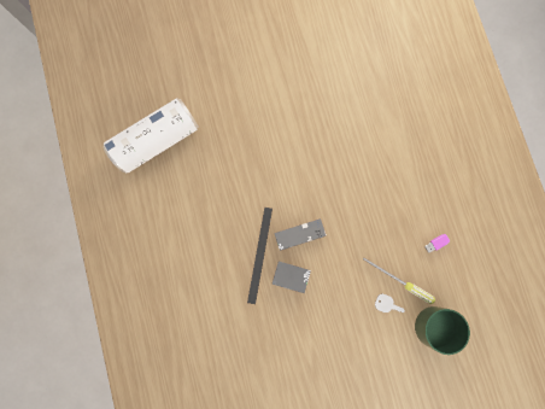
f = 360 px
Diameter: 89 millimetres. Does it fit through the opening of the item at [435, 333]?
No
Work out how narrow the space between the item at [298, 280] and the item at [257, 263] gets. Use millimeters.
20
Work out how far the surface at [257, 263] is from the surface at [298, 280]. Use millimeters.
69
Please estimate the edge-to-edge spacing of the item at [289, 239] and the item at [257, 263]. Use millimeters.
10
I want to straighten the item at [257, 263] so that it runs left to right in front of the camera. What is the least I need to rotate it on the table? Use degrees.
80
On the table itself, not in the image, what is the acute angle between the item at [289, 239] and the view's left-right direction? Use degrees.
17
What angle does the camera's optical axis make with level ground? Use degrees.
78
